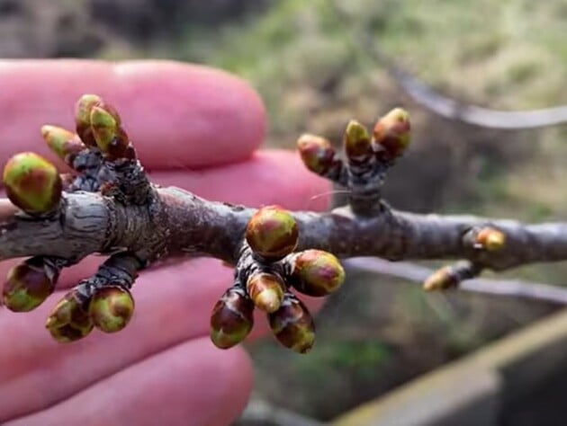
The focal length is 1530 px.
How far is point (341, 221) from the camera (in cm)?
29.1
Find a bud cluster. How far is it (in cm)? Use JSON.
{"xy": [274, 283], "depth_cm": 22.8}
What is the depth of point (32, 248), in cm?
22.4
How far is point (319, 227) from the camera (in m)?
0.285
